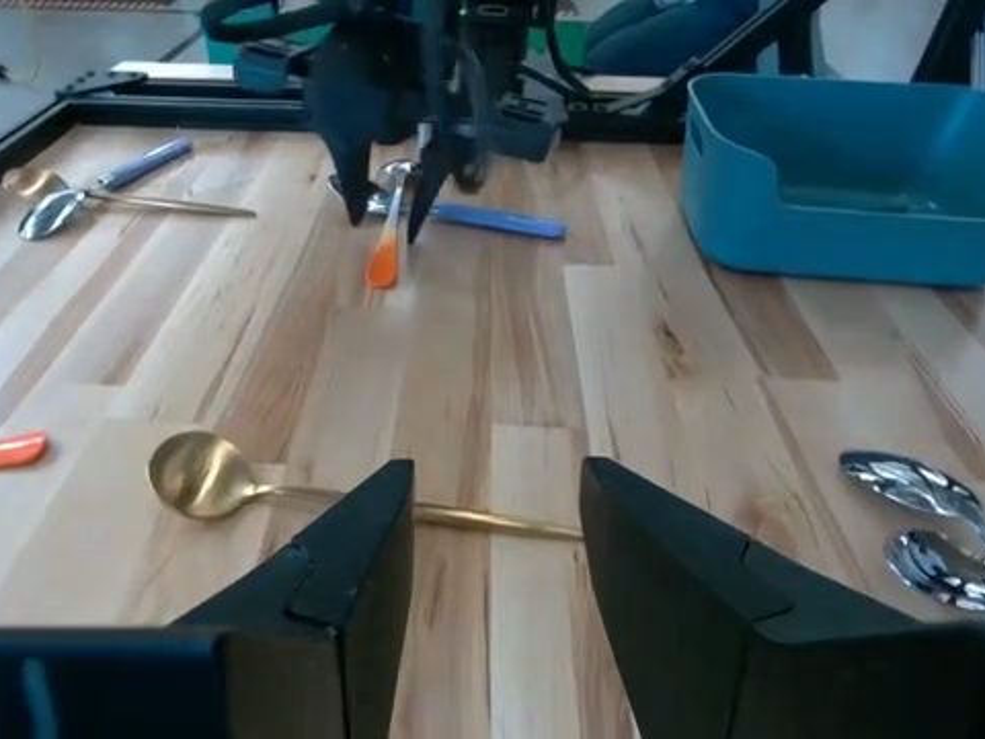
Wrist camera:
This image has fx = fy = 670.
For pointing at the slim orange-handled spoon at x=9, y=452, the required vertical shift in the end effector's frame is down.
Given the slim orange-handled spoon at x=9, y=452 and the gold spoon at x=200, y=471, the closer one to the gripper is the gold spoon.
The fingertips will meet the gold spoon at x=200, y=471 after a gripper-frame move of 10.7 cm left, 7.1 cm down and 13.8 cm forward.
